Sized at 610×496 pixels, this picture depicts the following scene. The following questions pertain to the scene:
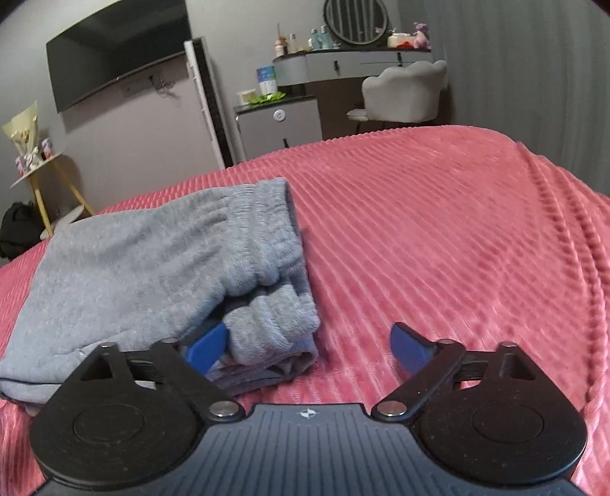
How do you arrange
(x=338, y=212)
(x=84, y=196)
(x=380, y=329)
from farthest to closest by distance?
(x=84, y=196), (x=338, y=212), (x=380, y=329)

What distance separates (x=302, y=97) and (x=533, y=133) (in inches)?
42.90

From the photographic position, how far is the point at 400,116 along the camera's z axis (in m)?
1.200

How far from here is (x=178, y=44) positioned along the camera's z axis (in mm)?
1142

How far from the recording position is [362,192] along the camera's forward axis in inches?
14.02

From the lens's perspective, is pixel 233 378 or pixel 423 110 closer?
pixel 233 378

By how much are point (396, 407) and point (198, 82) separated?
5.133ft

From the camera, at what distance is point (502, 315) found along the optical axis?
6.85 inches

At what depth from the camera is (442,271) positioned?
0.223m

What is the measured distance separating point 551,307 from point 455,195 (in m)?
0.191

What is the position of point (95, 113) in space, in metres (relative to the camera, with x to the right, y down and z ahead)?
(-1.350, -0.914, 1.241)

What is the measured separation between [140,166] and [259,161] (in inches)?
58.40

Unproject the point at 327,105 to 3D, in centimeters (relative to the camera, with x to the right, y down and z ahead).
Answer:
(9.4, -80.6, 135.4)

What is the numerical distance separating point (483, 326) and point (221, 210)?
0.221m

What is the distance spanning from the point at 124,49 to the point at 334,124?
4.403 ft

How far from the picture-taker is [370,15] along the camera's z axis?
1.283 m

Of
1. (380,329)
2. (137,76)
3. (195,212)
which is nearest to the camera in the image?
(380,329)

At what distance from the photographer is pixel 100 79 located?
1071 mm

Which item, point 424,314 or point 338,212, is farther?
point 338,212

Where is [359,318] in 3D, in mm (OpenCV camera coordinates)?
(35, 42, 198)

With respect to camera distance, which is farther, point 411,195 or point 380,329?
point 411,195

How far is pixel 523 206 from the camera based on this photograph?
27.7cm

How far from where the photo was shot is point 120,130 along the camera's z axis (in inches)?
54.08
